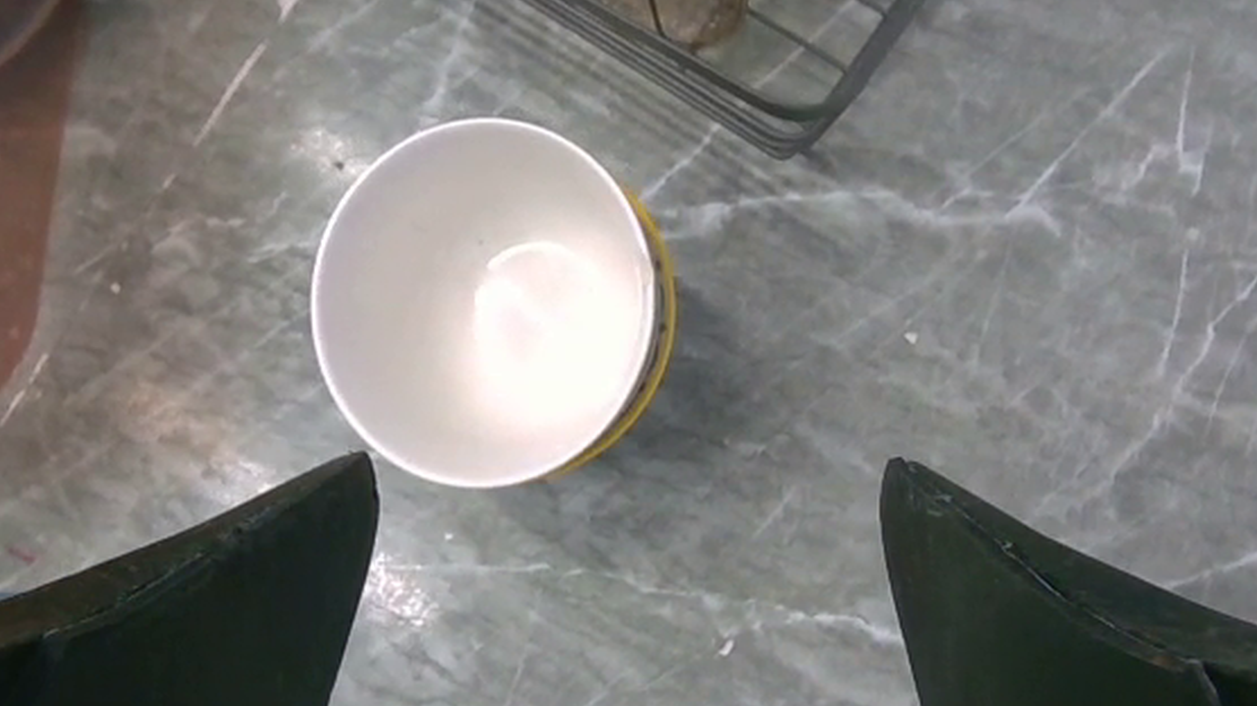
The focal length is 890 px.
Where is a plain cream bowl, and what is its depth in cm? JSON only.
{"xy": [484, 286], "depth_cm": 34.8}
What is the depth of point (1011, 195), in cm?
38.5
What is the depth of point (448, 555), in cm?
38.8
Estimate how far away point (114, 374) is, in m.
0.41
